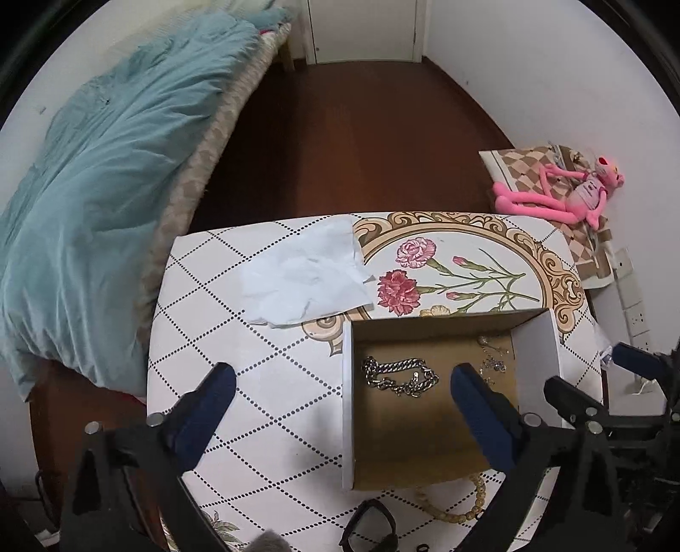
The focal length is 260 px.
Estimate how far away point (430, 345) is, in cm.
23.3
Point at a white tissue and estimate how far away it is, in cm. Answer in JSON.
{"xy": [310, 277], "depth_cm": 26.1}
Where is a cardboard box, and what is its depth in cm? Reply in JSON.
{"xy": [402, 441], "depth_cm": 20.2}
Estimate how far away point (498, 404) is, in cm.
7.3
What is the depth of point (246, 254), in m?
0.29
